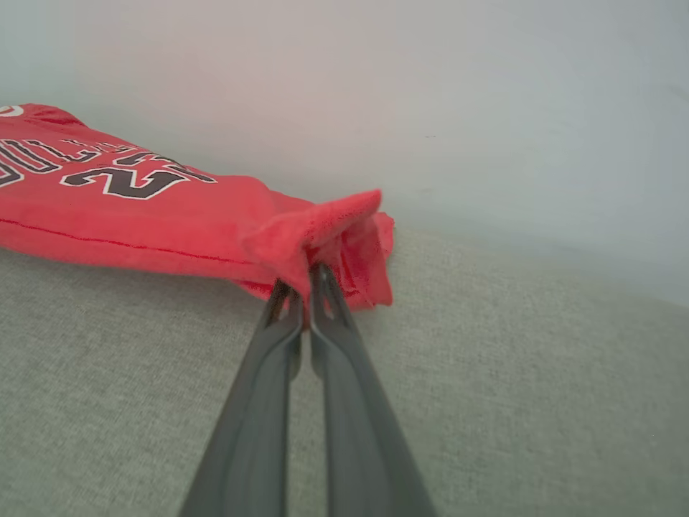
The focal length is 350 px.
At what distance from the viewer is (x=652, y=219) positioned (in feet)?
1.23

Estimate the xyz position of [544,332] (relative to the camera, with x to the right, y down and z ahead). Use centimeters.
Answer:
(11.7, 4.3, 21.9)

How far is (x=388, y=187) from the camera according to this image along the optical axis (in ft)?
1.35

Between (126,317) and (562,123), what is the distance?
0.37 meters

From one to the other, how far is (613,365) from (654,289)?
304 millimetres

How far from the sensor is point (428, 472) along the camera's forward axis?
15.2 centimetres

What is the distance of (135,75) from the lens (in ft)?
1.24

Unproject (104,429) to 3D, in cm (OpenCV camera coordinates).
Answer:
(-10.0, 7.2, 13.5)

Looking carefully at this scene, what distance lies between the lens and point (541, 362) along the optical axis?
20.3 centimetres

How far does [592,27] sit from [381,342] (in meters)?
0.28

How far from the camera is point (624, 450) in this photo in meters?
0.18

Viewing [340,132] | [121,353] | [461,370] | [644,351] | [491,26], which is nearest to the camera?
[121,353]

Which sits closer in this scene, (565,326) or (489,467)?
(489,467)

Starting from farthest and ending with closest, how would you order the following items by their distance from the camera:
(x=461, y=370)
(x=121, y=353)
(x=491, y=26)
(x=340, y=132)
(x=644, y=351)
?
(x=340, y=132) → (x=491, y=26) → (x=644, y=351) → (x=461, y=370) → (x=121, y=353)

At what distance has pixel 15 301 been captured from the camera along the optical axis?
162 mm

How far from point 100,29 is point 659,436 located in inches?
22.24

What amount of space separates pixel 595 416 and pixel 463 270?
10.3 cm

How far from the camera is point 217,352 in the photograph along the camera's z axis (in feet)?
0.55

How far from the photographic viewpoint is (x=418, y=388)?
0.581ft

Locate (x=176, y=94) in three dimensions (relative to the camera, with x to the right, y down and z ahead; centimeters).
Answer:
(-19.4, -19.1, 38.4)

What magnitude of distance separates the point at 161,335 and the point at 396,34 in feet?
0.97

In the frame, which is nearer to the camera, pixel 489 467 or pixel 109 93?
pixel 489 467

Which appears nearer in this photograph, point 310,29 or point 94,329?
point 94,329
